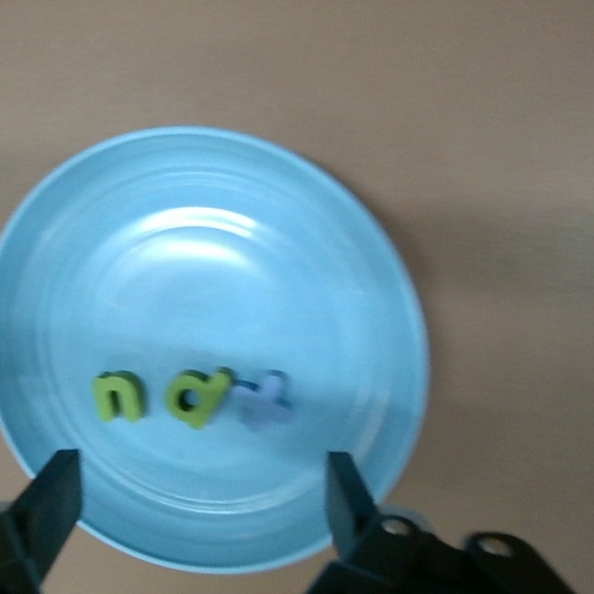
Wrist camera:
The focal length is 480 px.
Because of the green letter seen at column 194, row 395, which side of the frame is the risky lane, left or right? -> Left
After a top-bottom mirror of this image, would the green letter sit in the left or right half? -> Left
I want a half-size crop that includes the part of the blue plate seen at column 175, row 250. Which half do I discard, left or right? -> Right
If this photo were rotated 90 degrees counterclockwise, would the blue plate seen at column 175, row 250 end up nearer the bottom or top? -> Bottom
